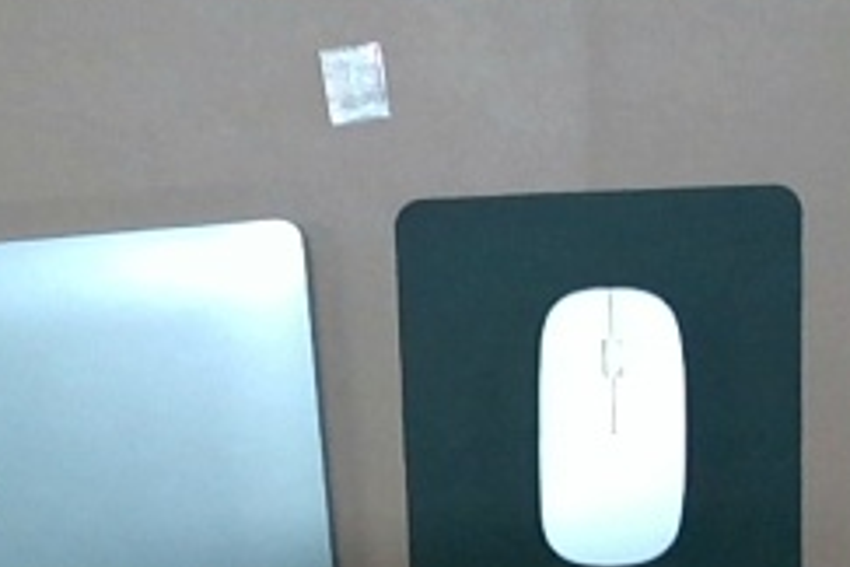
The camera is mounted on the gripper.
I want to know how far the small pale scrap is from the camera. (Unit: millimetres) 538mm
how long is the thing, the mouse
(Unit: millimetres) 114mm
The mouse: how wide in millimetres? 58mm
